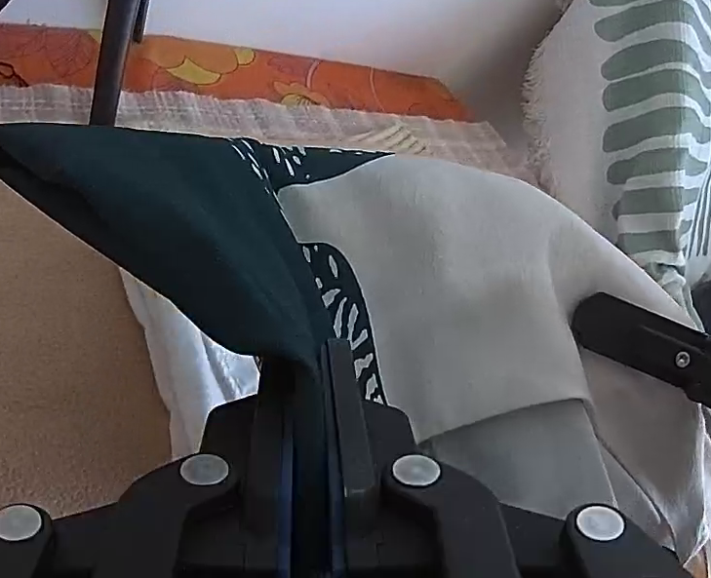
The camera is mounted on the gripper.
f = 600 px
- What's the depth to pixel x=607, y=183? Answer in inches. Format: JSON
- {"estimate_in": 26.6}
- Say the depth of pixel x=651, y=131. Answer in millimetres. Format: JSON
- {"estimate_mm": 625}
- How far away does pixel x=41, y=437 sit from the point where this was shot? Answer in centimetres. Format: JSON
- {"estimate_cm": 21.5}
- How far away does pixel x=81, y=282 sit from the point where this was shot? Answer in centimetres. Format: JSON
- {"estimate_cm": 26.4}
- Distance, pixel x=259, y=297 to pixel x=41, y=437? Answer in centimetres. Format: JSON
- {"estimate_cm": 15.7}
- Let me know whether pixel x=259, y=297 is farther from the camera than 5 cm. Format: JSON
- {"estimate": true}
